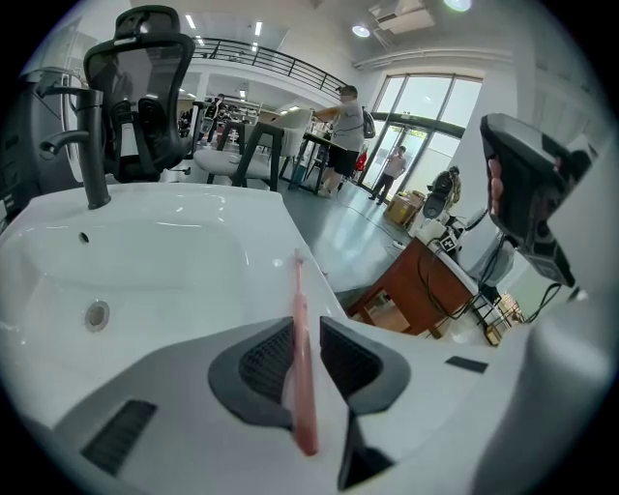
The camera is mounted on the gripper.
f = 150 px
Next, the distance between the surface at 339,282 and the surface at 224,325. approx. 81 centimetres
Next, the distance between the surface at 394,150 and the surface at 216,155. approx. 438 centimetres
Next, the distance between the surface at 396,222 and the surface at 252,122. approx. 527 centimetres
Depth of the surface at 396,222 minus depth of the surface at 388,264? approx. 140 centimetres
Of the surface at 252,122 and the surface at 224,325, which has the smaller depth? the surface at 224,325
What's the camera's distance to the surface at 339,282? approx. 86 centimetres
I'd like the distance from the camera to the surface at 216,155. approx. 58 centimetres
